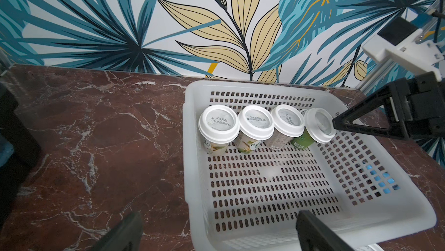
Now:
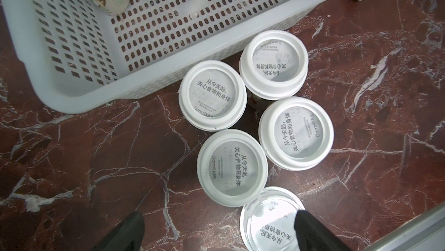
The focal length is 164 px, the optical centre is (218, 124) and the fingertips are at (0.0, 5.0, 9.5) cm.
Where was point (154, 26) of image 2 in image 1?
[240, 175]
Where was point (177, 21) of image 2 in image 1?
[258, 178]
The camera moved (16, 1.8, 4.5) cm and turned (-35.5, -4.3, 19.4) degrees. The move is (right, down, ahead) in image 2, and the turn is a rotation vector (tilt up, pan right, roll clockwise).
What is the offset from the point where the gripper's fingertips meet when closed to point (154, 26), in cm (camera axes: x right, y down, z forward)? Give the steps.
Match in image 1: (240, 175)
Lens distortion: small
With the camera's turn undone = (240, 175) rotated by (35.5, 4.3, -19.4) degrees = (252, 59)
Disparity in x = 252 - 154 = 98 px
Pixels from centre = 252 - 218 = 34 px
Depth = (focal length · move right - pixels from centre · move ahead) / disparity = (164 · 16 - 34 · 4.5) / 98 = (2624 - 153) / 98 = 2471 / 98 = 25.2 cm
Right of the camera ≈ -9.9 cm
Down from the camera ≈ -14.2 cm
Offset = (right, down, depth) - fingertips = (-9.9, -14.2, 25.2) - (0.0, 5.0, 9.5) = (-9.9, -19.2, 15.7) cm
Would closing now pinch that exact spot? no
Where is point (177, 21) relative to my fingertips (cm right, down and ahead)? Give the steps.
Match in image 1: (258, 178)
Lens distortion: small
With the camera's turn undone = (258, 178) rotated by (35.5, 4.3, -19.4) degrees = (271, 55)
Disparity in x = 271 - 177 = 94 px
Pixels from centre = 271 - 218 = 53 px
Depth = (focal length · move right - pixels from centre · move ahead) / disparity = (164 · 16 - 53 · 4.5) / 94 = (2624 - 238.5) / 94 = 2385.5 / 94 = 25.4 cm
Right of the camera ≈ -6.4 cm
Down from the camera ≈ -15.1 cm
Offset = (right, down, depth) - fingertips = (-6.4, -15.1, 25.4) - (0.0, 5.0, 9.5) = (-6.4, -20.1, 15.9) cm
Would closing now pinch that exact spot? no
